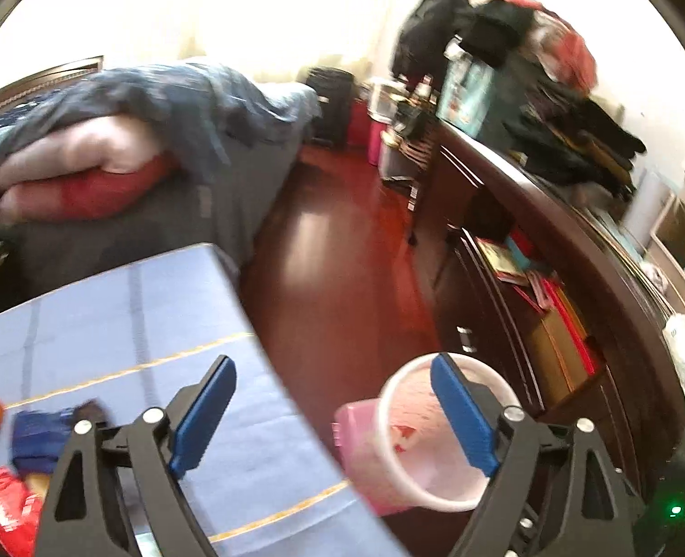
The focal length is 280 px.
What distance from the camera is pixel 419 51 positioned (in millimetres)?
950

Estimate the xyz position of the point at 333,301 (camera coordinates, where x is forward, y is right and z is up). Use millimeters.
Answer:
(1007, -33, -82)

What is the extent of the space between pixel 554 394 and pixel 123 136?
2.788 ft

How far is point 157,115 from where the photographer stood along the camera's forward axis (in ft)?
0.87

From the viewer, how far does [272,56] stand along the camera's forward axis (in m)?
2.02

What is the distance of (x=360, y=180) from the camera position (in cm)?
190.0

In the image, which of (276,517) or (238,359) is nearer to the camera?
(276,517)

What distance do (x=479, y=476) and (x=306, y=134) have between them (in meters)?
1.99

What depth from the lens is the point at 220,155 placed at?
0.37 m

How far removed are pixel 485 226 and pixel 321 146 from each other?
1984 millimetres

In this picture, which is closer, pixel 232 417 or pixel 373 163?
pixel 232 417

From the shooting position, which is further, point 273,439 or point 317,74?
point 317,74

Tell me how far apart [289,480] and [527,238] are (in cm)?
81.9

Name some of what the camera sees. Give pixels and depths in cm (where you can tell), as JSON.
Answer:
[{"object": "blue tablecloth", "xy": [151, 325], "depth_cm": 22.9}, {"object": "bin", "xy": [407, 471]}, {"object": "red wrapper", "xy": [3, 507]}, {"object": "dark blue wrapper", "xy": [38, 439]}]

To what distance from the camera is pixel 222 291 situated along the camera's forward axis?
28.1cm

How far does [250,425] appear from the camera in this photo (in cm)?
18.5

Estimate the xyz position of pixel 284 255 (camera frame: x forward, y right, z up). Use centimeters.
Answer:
(114.3, -24.2, 9.7)

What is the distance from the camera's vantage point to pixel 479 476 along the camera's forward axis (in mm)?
305
